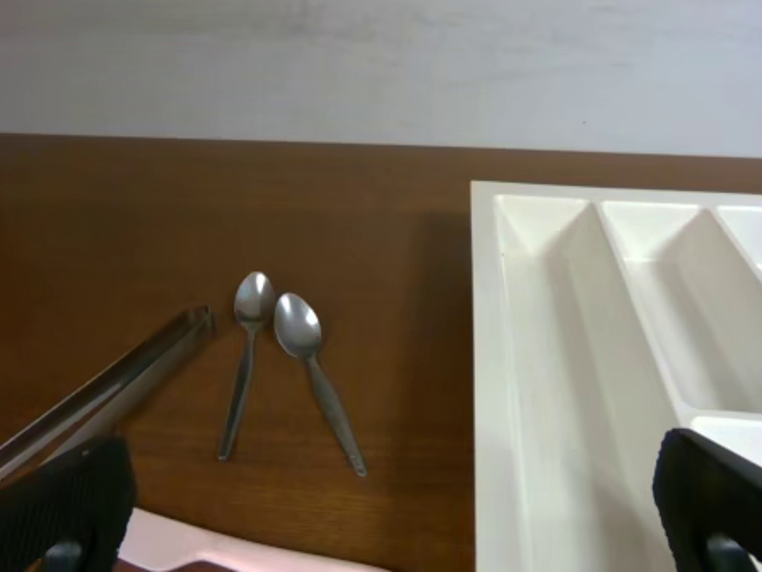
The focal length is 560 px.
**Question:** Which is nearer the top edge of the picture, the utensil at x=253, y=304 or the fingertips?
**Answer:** The utensil at x=253, y=304 is closer to the top edge than the fingertips.

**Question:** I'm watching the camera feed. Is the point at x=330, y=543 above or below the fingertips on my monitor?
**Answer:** The point at x=330, y=543 appears below the fingertips in the shot.

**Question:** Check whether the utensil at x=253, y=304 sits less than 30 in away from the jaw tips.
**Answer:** yes

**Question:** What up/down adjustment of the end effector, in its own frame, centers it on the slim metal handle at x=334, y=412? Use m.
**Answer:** It's 0.139 m down.

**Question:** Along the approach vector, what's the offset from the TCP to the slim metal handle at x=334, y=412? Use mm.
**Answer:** About 174 mm.

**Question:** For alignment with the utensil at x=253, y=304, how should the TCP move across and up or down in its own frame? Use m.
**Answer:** Move the gripper 0.098 m left and 0.117 m down.

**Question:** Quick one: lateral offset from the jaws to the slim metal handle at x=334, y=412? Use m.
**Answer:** I'd say 0.036 m left.

